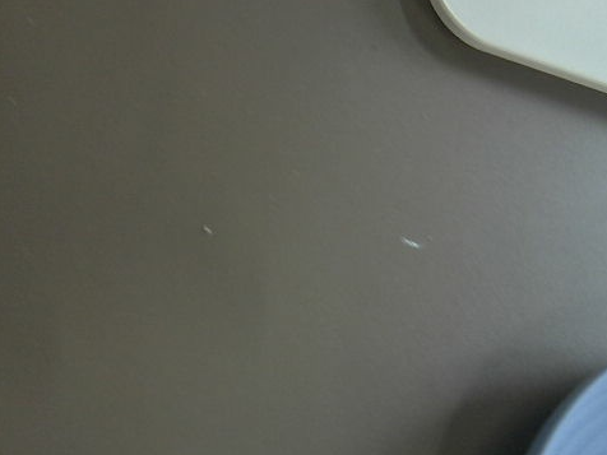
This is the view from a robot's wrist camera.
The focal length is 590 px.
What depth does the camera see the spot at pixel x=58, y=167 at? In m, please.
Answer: I'd estimate 0.200 m.
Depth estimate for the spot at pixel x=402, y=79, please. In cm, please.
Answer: I'd estimate 25.0 cm.
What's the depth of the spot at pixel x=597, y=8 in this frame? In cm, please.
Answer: 28.7 cm from the camera.
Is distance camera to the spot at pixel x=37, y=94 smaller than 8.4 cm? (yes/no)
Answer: No
